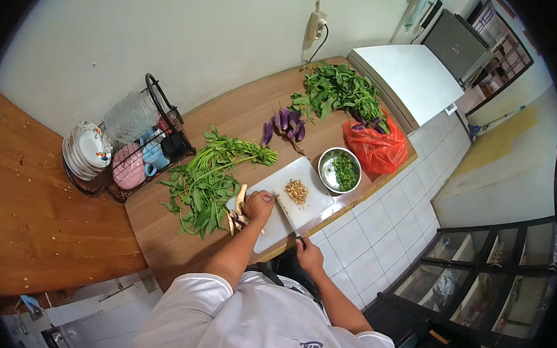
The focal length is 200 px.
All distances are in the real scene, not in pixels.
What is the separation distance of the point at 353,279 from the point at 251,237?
4.289 ft

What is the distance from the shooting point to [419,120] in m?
0.799

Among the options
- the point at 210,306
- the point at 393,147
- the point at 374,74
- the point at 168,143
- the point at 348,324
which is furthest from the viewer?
the point at 374,74

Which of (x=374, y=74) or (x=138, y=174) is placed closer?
(x=138, y=174)

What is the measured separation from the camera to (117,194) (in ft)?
2.048

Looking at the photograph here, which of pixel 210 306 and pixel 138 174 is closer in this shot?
pixel 210 306

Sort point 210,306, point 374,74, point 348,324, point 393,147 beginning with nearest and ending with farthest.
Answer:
point 210,306
point 348,324
point 393,147
point 374,74

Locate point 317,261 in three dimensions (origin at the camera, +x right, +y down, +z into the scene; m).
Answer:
(0.128, 0.279, 0.575)

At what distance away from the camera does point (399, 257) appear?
143.2 cm

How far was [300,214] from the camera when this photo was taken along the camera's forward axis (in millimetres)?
729

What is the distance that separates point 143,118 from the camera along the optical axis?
20.48 inches

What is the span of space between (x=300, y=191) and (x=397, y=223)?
1.351 m

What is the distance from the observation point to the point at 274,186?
2.452 feet

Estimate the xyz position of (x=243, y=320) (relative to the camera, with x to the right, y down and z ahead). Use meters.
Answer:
(-0.051, 0.221, 0.232)

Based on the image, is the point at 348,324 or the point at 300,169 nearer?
the point at 348,324

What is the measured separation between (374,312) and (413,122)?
1316 millimetres

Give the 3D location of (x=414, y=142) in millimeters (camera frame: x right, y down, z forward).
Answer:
(1507, -385, 1772)

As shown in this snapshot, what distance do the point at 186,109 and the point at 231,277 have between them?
0.757 metres

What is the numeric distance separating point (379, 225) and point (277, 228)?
1.204m

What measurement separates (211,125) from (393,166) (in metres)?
0.777

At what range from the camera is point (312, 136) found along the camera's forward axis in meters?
0.814

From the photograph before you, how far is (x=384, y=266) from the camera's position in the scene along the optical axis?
1397mm

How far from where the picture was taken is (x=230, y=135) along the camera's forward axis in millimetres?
802
